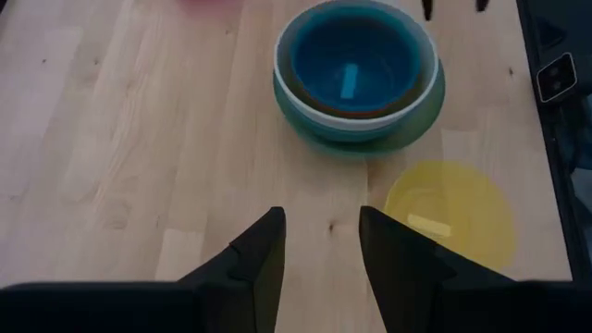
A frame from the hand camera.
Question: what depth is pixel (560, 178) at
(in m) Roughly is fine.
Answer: 0.33

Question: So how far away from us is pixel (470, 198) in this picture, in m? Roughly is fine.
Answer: 0.33

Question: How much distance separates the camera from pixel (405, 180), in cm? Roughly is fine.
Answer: 33

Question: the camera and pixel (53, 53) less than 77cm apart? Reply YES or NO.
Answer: YES.

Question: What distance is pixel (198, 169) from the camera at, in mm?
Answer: 347

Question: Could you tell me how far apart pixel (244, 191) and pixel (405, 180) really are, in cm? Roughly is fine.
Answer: 18

